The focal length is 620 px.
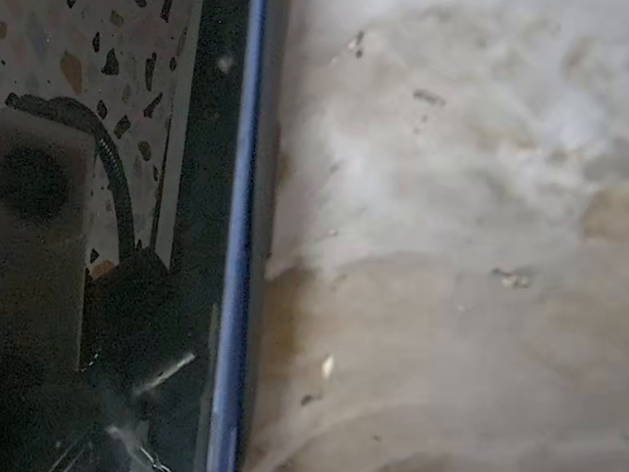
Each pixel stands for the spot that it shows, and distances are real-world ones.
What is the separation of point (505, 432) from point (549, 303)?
0.058 ft

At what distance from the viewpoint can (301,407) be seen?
10.0 cm

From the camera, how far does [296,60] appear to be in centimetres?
10.3

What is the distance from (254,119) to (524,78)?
36mm

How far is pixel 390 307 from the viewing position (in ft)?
0.32

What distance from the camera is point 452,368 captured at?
0.10m

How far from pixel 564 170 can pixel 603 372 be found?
2.6 centimetres

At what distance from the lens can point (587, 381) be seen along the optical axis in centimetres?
9.5

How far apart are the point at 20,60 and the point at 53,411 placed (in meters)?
0.05

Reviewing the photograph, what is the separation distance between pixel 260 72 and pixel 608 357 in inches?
2.32

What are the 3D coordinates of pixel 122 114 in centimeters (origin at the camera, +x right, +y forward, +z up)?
(-2.9, 9.2, 1.7)

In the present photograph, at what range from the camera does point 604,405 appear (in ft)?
0.31

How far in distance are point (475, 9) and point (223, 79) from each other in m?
0.04

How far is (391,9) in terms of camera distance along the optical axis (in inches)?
3.98

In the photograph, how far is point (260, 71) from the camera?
91 mm

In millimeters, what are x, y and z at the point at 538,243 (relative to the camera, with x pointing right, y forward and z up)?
(29, 97, -2)

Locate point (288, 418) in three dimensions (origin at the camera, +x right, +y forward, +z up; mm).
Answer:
(-4, 100, -28)

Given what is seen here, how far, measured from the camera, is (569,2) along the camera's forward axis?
98 millimetres
